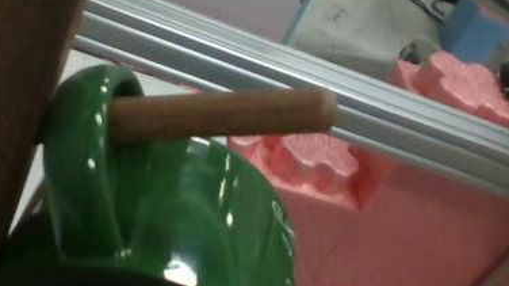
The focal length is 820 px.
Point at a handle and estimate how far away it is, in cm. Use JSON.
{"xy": [87, 231], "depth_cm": 16.2}
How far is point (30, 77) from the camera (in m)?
0.155
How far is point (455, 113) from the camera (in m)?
1.089
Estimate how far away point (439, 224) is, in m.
1.263
